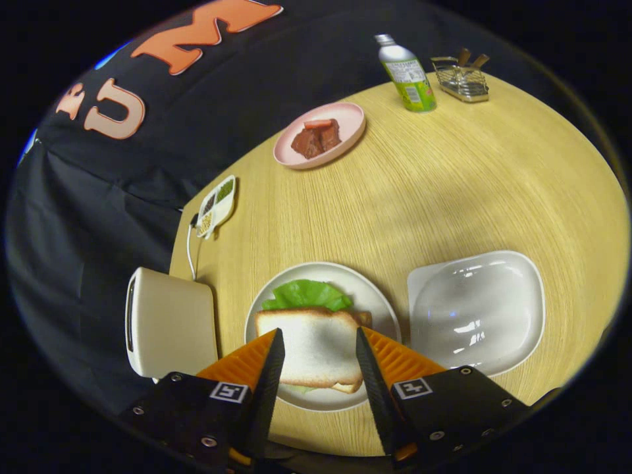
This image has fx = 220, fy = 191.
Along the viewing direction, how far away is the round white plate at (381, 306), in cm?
19.4 centimetres

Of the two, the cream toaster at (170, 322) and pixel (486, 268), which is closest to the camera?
Pixel (486, 268)

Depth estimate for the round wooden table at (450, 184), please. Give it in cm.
22.2 centimetres

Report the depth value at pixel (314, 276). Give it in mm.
258 millimetres

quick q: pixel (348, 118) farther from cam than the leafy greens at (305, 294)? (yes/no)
Yes

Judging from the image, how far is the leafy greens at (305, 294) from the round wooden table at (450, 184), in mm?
236 millimetres

